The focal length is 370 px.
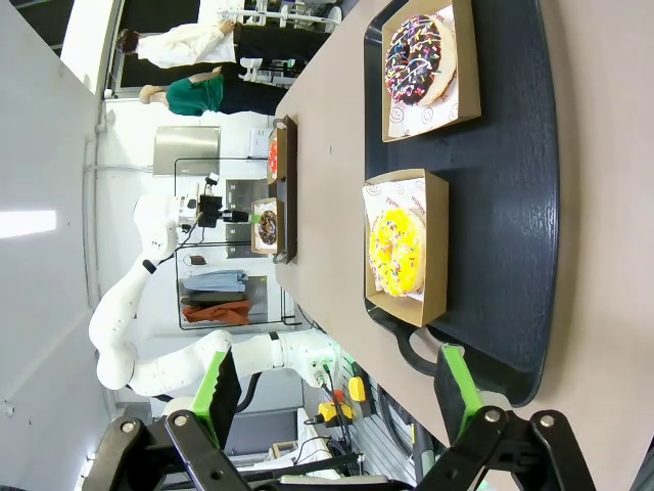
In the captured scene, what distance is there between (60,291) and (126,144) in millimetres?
1886

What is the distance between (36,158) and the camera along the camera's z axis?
2212 millimetres

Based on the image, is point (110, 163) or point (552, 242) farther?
point (110, 163)

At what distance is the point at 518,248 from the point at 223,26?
7.580 feet

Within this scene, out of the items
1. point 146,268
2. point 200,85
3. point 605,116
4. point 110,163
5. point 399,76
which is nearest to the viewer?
point 605,116

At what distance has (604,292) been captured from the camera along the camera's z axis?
186mm

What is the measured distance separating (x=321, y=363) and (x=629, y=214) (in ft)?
3.249

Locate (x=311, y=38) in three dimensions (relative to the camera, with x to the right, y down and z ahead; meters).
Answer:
(-0.146, -1.526, 2.323)

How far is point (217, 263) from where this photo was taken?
4162 millimetres

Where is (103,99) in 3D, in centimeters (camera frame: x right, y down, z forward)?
(-271.0, -183.4, 356.0)

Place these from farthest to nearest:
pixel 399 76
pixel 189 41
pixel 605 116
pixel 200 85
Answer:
pixel 200 85 > pixel 189 41 > pixel 399 76 > pixel 605 116

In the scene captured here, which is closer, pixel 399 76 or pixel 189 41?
pixel 399 76

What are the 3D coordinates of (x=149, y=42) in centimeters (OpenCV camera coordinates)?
(-116.0, -134.8, 189.6)

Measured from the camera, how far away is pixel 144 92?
2.575m

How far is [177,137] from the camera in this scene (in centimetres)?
390.8

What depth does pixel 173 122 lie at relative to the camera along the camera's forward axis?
3.874 meters

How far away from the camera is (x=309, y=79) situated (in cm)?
77.3

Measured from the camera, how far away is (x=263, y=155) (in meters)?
4.250

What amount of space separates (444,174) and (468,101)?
85 millimetres

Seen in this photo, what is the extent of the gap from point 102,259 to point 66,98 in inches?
73.18

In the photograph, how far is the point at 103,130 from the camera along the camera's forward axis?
141.59 inches

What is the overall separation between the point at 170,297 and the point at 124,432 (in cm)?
434.0

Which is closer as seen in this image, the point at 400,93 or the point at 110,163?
the point at 400,93
